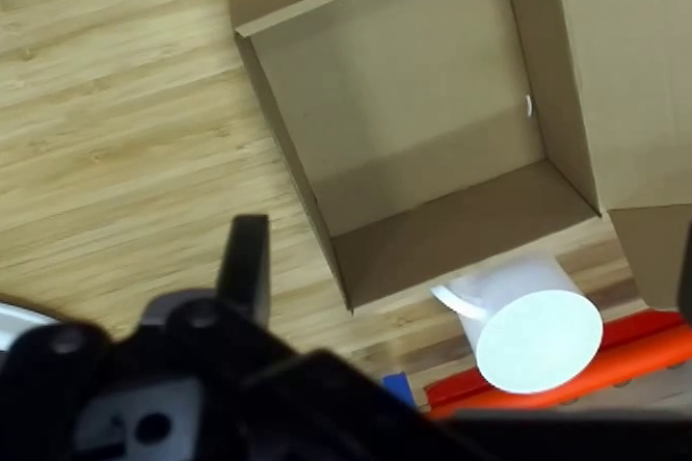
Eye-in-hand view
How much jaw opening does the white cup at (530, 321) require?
66 mm.
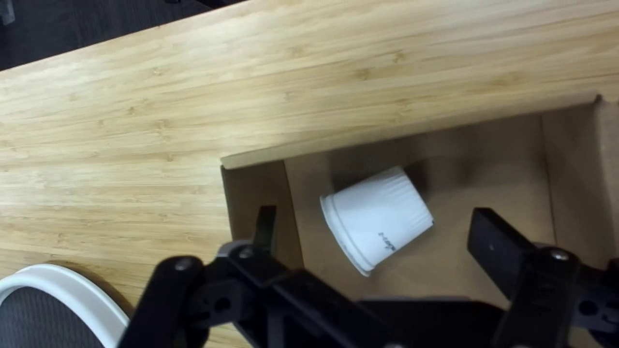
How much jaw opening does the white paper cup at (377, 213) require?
47 mm.
